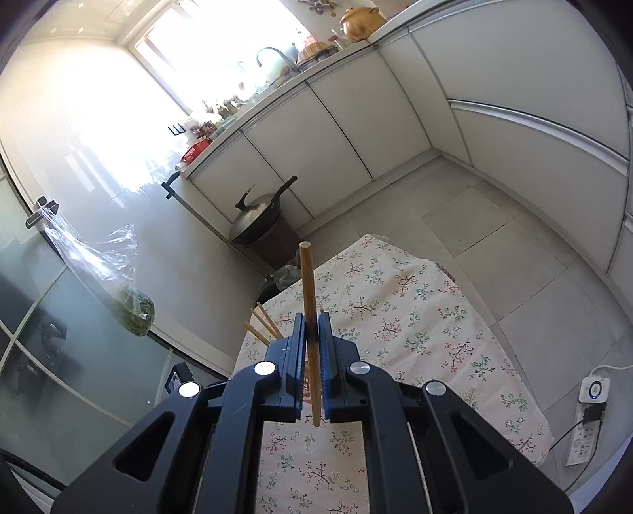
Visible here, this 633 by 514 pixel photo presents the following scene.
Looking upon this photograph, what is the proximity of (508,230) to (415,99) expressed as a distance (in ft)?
2.452

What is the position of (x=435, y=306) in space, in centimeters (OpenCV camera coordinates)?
(22.7, 8.2, 40.5)

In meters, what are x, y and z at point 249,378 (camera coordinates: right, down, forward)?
(-0.022, 0.040, 0.074)

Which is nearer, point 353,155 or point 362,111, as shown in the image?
point 362,111

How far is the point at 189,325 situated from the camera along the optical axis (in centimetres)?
77.0

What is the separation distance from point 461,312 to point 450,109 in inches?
31.62

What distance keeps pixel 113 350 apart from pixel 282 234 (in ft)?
2.913

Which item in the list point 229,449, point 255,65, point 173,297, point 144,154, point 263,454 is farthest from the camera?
point 255,65

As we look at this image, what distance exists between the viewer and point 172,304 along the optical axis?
742 mm

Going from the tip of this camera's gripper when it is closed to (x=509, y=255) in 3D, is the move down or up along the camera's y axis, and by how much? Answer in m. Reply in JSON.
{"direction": "up", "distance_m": 0.057}

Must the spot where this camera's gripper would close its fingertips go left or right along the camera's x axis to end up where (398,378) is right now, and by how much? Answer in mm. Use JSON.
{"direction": "right", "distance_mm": 144}

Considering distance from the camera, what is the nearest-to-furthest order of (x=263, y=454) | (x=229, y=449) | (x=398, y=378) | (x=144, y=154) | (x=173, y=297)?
(x=229, y=449), (x=398, y=378), (x=263, y=454), (x=173, y=297), (x=144, y=154)

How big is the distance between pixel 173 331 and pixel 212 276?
46.0 centimetres

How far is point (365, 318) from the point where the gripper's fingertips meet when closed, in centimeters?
39.0

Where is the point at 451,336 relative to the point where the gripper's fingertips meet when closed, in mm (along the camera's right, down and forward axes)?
(233, 89, 220)

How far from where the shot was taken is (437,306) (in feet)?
1.316

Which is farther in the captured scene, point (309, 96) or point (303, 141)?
point (303, 141)

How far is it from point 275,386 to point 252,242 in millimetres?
1086

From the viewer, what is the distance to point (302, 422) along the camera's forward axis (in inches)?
15.81

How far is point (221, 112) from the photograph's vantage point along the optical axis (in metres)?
1.442

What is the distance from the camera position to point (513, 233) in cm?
62.6

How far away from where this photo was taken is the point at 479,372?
0.906 ft

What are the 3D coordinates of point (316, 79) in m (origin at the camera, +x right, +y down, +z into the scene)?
(0.019, -0.864, 0.921)

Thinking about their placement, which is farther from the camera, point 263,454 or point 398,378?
point 263,454

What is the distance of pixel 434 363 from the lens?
1.102 ft

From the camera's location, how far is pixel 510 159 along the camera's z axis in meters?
0.536

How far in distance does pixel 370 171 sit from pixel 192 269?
1017 millimetres
